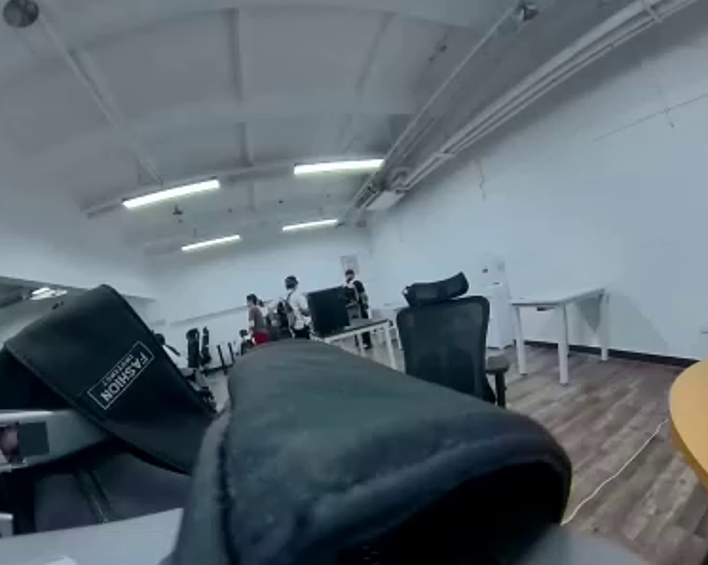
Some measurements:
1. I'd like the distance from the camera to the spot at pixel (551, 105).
approx. 269 centimetres
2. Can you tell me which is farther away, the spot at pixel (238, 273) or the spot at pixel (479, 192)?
the spot at pixel (238, 273)
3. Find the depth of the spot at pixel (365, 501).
approx. 8 centimetres
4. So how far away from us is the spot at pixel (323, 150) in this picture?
approx. 476 centimetres
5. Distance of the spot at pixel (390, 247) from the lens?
approx. 630 centimetres
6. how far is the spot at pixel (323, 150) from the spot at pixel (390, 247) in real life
approx. 249 centimetres
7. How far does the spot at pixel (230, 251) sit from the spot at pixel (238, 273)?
approx. 53 centimetres
